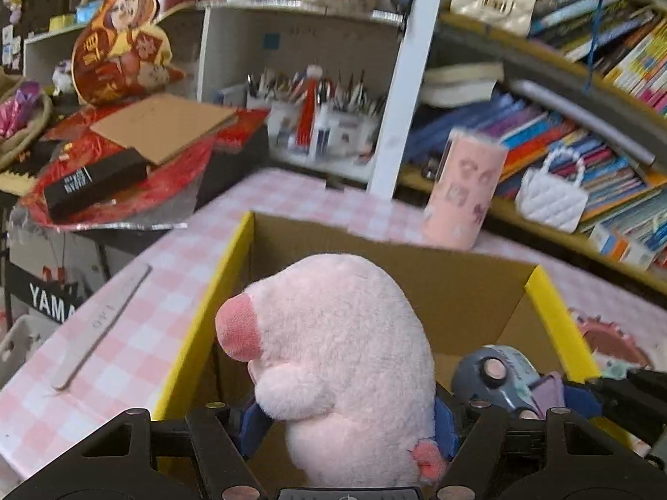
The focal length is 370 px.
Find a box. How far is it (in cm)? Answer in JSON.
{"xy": [447, 274], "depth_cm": 29.0}
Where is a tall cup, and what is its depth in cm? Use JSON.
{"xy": [462, 188], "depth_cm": 46.8}
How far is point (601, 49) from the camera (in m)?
0.43
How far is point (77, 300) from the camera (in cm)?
81.8
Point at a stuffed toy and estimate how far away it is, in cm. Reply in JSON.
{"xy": [344, 367], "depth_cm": 11.8}
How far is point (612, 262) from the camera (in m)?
0.58
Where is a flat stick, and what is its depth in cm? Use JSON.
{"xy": [100, 326], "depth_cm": 29.3}
